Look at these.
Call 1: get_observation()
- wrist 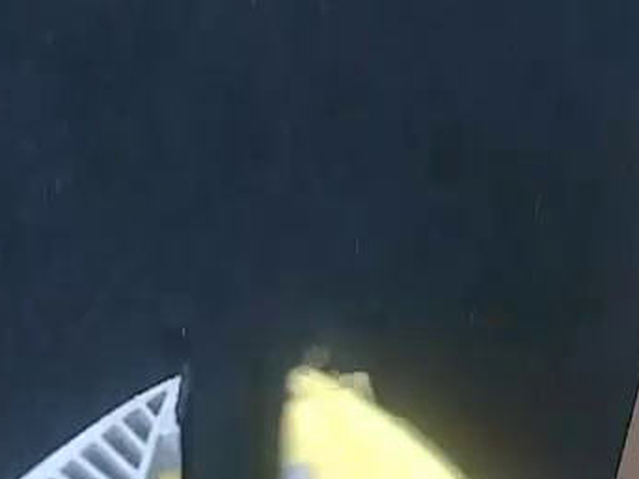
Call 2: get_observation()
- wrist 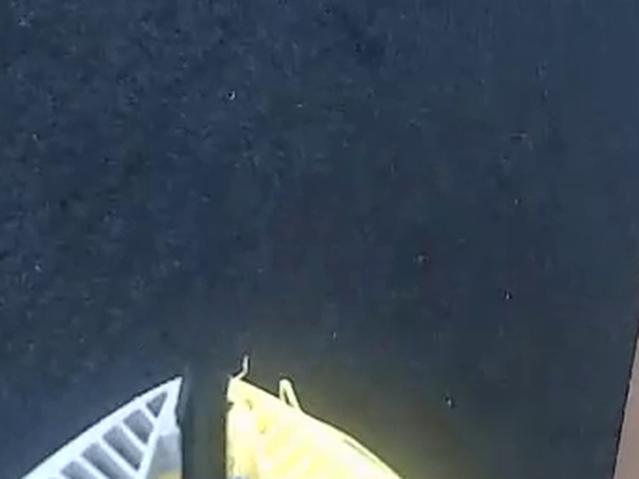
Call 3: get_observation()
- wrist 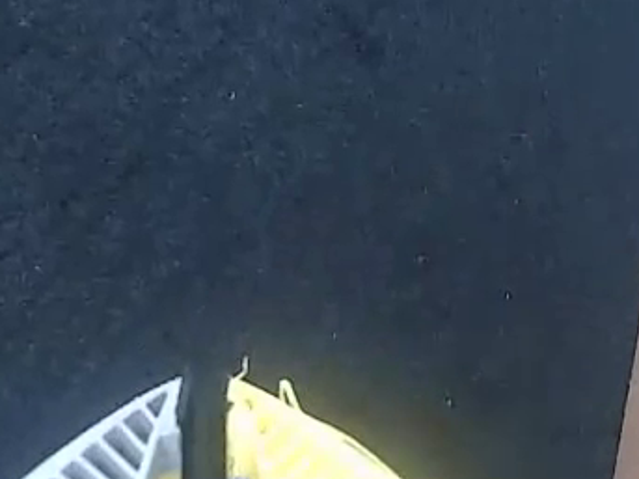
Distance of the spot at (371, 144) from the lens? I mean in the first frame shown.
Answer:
211 mm
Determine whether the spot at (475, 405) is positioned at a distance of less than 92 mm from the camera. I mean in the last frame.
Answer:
No
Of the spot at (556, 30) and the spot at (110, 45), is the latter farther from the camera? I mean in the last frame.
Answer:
No
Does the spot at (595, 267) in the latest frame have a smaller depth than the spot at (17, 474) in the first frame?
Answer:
No
